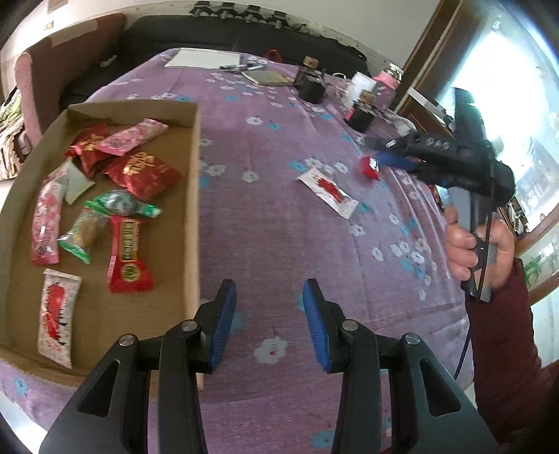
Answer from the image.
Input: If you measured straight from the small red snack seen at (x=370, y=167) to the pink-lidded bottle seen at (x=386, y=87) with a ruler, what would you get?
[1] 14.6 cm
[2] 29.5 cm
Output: 2
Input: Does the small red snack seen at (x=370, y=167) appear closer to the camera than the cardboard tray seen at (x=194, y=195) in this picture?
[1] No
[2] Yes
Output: 1
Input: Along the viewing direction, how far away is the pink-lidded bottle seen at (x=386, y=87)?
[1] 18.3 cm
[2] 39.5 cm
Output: 2
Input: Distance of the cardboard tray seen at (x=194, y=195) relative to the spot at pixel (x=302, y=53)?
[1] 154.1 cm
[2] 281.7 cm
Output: 1
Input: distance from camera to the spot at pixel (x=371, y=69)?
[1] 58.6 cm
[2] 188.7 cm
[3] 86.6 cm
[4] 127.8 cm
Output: 4
